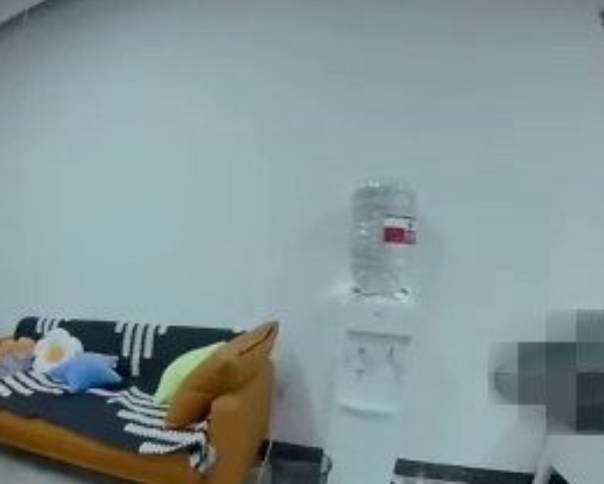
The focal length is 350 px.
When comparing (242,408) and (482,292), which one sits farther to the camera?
(482,292)

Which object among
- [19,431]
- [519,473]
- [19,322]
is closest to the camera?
[19,431]

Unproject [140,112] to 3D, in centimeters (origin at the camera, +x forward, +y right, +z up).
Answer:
(186.9, -83.8, 75.9)

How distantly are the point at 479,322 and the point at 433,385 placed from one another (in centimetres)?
36.4

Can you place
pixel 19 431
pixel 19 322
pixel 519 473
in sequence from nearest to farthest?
pixel 19 431 → pixel 519 473 → pixel 19 322

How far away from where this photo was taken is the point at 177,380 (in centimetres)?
128.2

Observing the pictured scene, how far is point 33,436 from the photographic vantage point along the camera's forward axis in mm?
984

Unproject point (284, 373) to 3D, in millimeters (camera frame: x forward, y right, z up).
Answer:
(1641, -70, -634)

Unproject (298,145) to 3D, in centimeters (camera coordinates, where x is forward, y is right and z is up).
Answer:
(176.7, -0.9, 46.0)

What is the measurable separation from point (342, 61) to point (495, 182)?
89.8 cm

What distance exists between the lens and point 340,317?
1380 mm

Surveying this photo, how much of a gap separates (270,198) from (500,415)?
5.036ft

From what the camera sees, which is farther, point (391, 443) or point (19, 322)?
point (19, 322)

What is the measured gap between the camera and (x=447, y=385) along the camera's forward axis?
1.575 meters

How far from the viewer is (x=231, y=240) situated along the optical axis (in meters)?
1.743

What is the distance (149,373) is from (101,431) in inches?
22.40

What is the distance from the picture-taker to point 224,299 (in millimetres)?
1711

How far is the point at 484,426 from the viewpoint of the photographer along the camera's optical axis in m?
1.535

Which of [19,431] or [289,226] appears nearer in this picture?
[19,431]

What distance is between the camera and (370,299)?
1406 millimetres

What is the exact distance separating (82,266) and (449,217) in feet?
6.390

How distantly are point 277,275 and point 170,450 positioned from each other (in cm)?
97.2

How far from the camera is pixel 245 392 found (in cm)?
107.6
